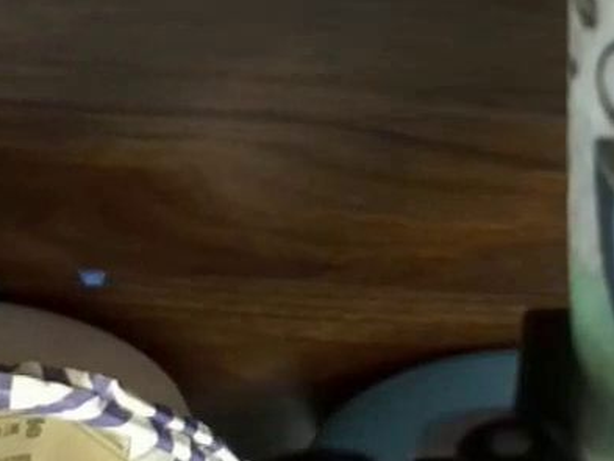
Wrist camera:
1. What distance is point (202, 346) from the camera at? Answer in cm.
roughly 32.9 cm
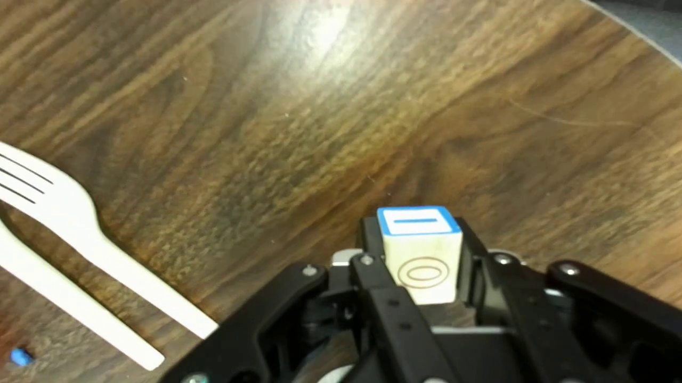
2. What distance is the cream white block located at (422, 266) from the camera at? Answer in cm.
roughly 14.6 cm
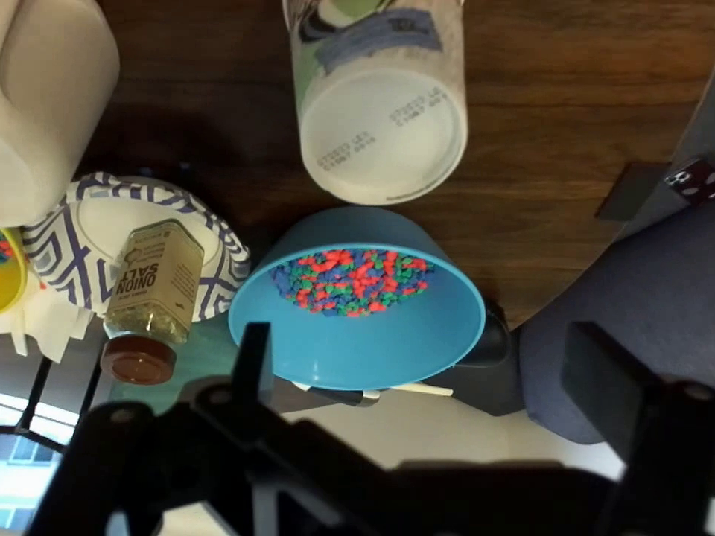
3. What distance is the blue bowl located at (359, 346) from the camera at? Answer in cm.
roughly 43.8 cm
